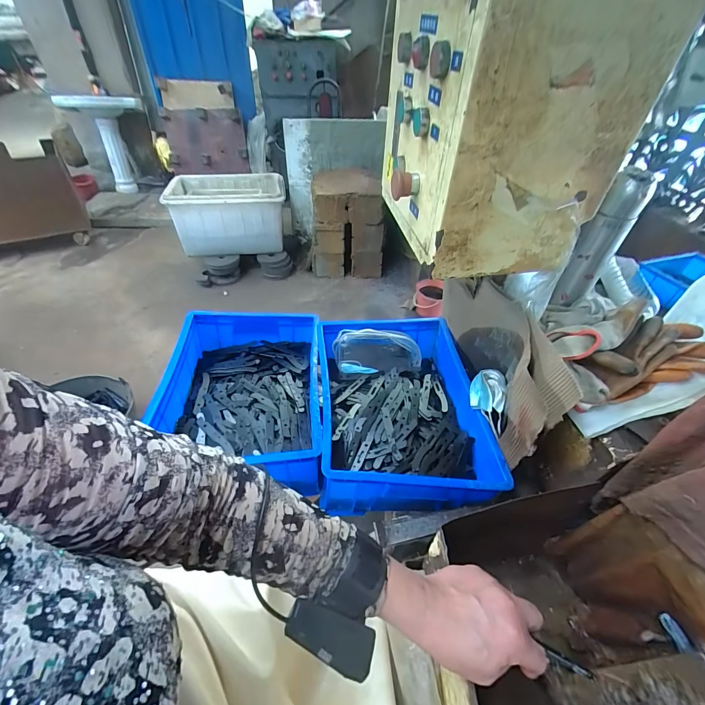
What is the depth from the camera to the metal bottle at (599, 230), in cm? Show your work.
Edge pixels: (644, 170), (555, 305)
Physical size parallel to the image plane ≈ 24.4 cm
Size in pixels = √((644 − 555)² + (305 − 170)²) = 162 px
Focal length ≈ 340 px
Depth = focal length × physical size ÷ size in pixels = 340 × 24.4 ÷ 162 = 51.2 cm
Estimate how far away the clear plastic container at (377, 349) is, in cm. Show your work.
Edge pixels: (333, 352), (420, 350)
Physical size parallel to the image plane ≈ 20.8 cm
Size in pixels = √((420 − 333)² + (352 − 350)²) = 87 px
Depth = focal length × physical size ÷ size in pixels = 340 × 20.8 ÷ 87 = 81.3 cm
